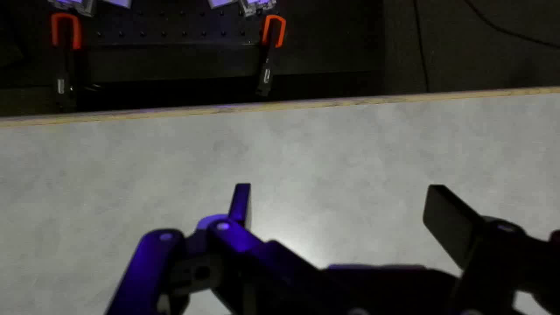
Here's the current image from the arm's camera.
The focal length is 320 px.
Give me the range from the camera to the surface at (513, 197). (in cm) Round it. Tell me briefly.
Answer:
54 centimeters or so.
For this image, is the surface at (304, 52) less than 80 centimeters away from the camera? (Y/N)
Answer:
Y
What's the range from the camera to the surface at (232, 187) in cm? Round it. Tell me briefly.
Answer:
Approximately 43 centimeters.
